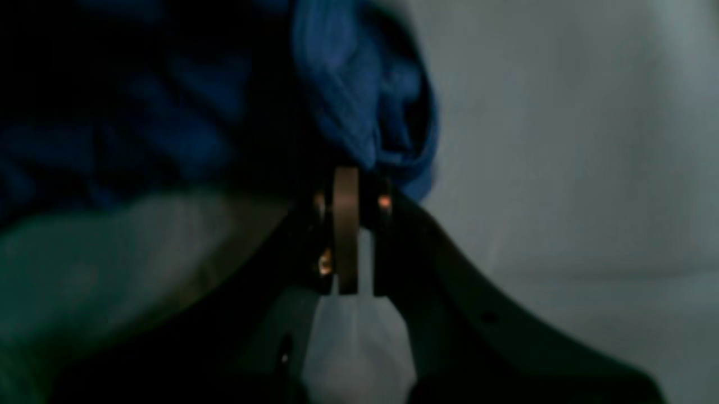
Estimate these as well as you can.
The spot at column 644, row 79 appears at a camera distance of 169 mm.
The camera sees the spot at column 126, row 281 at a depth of 164 mm.
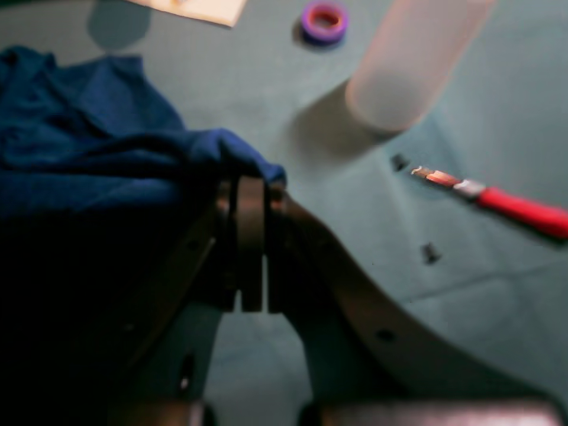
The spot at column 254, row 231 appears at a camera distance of 98 mm.
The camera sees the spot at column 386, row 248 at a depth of 278 mm.
